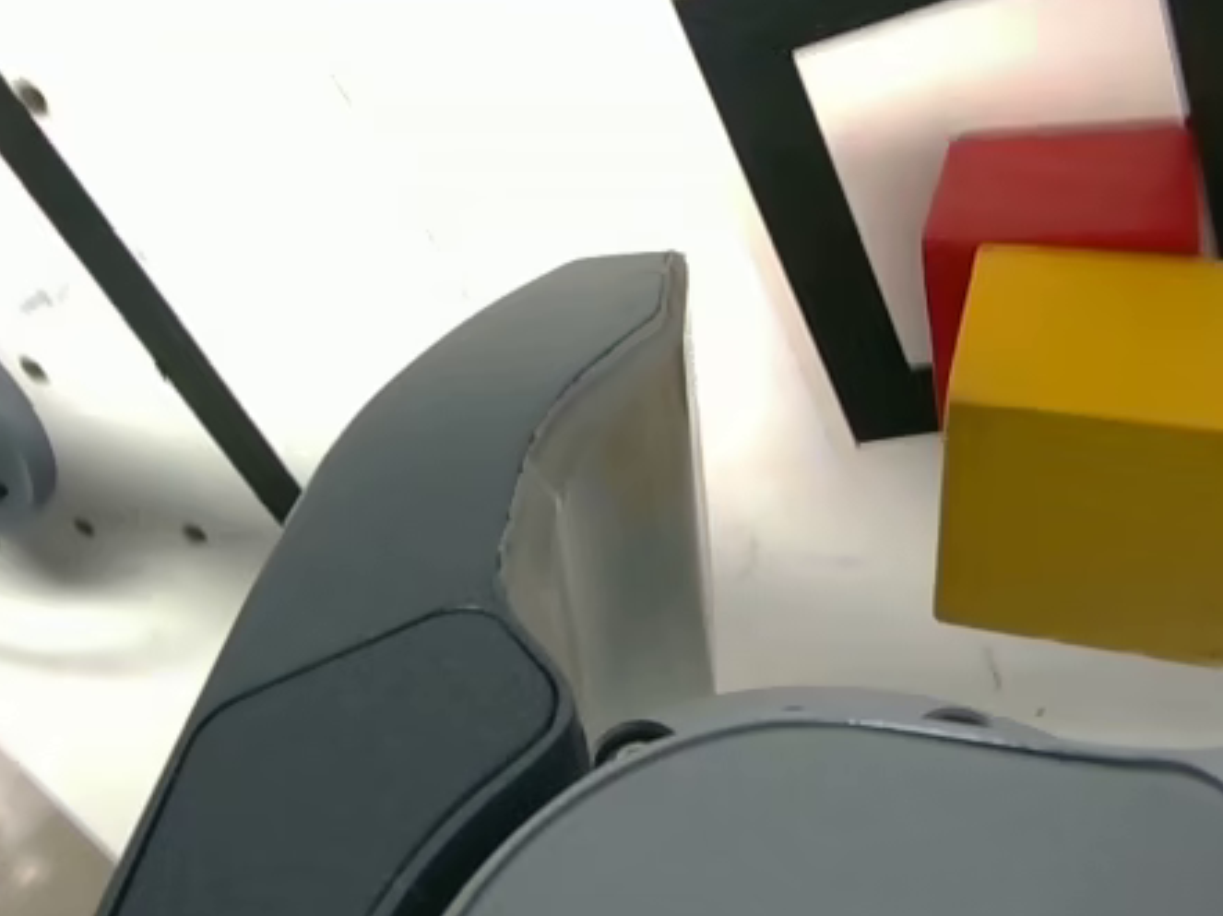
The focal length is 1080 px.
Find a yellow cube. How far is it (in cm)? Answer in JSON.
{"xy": [1116, 441], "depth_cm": 13.1}
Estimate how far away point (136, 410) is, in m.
0.32
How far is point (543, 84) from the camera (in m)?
0.22
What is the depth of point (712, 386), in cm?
24.8
